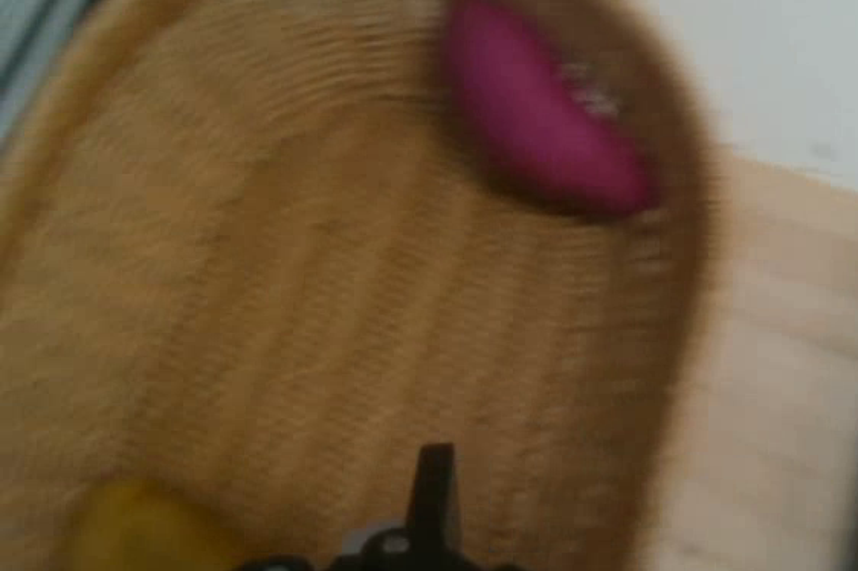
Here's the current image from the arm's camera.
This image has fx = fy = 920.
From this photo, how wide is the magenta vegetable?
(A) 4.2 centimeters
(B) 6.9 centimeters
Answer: A
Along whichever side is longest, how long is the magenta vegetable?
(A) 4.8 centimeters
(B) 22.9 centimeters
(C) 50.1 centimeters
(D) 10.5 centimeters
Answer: D
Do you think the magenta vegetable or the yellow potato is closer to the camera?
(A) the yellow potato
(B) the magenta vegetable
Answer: A
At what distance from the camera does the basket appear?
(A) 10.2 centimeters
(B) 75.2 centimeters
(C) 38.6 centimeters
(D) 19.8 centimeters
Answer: C
